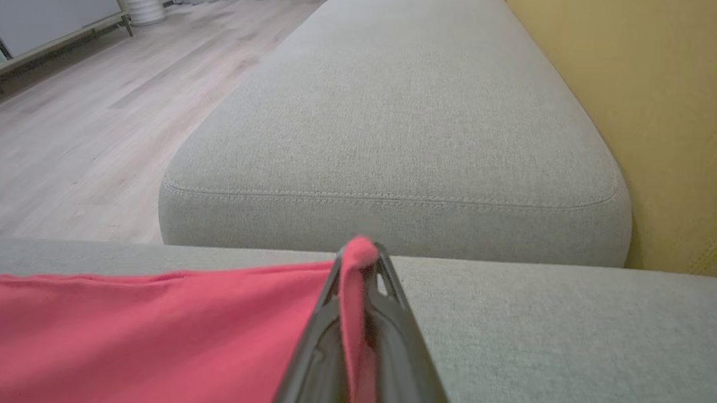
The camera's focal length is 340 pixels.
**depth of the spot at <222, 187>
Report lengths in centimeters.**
37.3

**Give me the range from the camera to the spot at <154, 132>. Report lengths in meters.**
1.256

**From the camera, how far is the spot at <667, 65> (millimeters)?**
348

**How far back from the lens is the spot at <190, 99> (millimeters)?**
1461

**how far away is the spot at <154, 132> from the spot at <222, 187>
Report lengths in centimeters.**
109.6

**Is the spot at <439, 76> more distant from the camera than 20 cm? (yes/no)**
yes

